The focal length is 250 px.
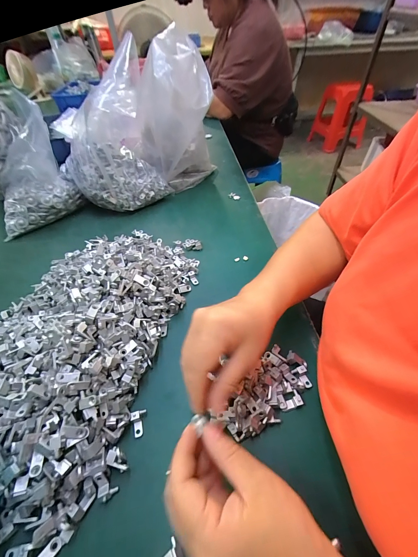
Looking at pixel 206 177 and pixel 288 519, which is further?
pixel 206 177

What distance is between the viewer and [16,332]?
346 mm

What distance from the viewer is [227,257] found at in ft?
1.47

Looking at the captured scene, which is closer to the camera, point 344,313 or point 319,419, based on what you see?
point 344,313

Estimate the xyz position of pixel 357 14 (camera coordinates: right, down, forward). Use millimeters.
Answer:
(927, -1648, 1564)

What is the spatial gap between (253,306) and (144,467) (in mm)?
193

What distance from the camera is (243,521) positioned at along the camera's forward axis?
0.15m

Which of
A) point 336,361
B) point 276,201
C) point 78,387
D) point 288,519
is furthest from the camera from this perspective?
point 276,201

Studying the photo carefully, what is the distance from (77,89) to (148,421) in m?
1.53

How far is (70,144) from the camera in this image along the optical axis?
0.69 metres

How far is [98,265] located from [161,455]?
0.794 feet

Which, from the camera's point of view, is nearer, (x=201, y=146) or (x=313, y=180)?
(x=201, y=146)

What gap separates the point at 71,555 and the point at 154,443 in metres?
0.10

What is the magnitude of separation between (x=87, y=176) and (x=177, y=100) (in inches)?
9.67

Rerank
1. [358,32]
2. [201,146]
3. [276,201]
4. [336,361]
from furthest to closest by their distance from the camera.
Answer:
[358,32] → [276,201] → [201,146] → [336,361]

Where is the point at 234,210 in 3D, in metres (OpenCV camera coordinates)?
(0.057, -0.148, 0.547)

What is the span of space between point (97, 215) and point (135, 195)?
0.355 feet

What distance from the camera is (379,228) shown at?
0.21 m

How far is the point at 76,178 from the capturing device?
543mm

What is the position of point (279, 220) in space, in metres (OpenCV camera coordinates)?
(0.211, -0.172, 0.749)

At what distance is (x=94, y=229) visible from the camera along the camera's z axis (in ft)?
1.73

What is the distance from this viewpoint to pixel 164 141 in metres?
0.54

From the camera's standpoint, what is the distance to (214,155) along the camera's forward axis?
2.345 ft
